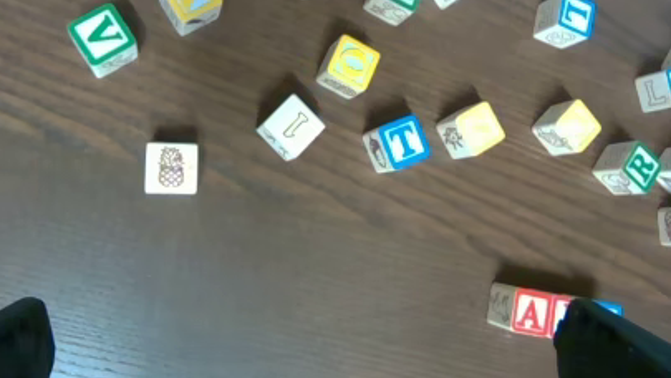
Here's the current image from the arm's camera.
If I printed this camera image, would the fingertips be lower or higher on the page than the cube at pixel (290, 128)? The fingertips are lower in the camera image.
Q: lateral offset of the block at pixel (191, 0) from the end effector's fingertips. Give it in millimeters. Should be 68 millimeters to the left.
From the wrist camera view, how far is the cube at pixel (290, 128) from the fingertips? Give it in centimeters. approx 25.2 centimeters
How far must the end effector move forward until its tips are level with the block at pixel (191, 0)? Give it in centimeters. Around 27.1 centimeters to go.
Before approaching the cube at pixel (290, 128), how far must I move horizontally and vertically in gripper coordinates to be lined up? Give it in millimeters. The gripper should go 6 millimeters to the left and 72 millimeters down.
